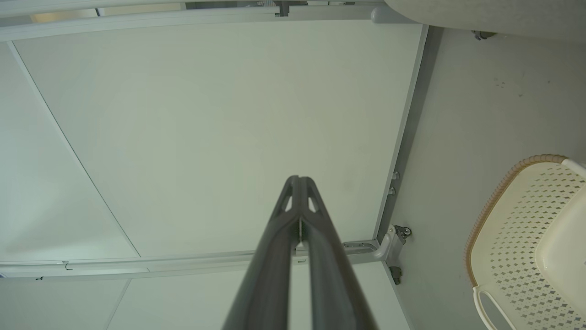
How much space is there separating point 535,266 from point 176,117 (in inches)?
38.66

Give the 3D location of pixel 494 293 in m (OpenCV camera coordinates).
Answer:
(0.375, 0.237, 0.395)

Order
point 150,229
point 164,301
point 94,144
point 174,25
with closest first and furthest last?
1. point 174,25
2. point 94,144
3. point 164,301
4. point 150,229

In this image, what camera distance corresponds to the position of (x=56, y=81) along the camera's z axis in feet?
2.126

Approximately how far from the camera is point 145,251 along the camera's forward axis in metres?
1.074

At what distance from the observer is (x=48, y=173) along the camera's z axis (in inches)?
31.99

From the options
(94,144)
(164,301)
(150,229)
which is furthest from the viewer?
(150,229)

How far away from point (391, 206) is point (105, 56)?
3.962 ft

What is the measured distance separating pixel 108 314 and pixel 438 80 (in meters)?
1.479

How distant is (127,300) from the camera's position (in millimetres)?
904

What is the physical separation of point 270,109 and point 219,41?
0.244 metres

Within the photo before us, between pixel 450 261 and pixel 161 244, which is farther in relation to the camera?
pixel 161 244

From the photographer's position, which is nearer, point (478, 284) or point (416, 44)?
point (478, 284)

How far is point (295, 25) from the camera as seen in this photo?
0.621m

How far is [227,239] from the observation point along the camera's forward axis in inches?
41.70

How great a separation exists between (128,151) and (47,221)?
59.6cm

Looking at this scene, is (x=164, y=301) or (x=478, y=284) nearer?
(x=478, y=284)

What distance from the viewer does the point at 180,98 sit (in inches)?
27.79

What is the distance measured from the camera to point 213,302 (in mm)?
889

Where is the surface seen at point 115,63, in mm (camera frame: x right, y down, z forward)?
(-519, -299, 640)

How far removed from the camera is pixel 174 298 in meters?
0.910

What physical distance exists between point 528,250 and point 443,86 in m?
0.479

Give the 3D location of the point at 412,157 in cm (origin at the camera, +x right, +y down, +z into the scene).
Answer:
(46.6, -2.8, 85.8)
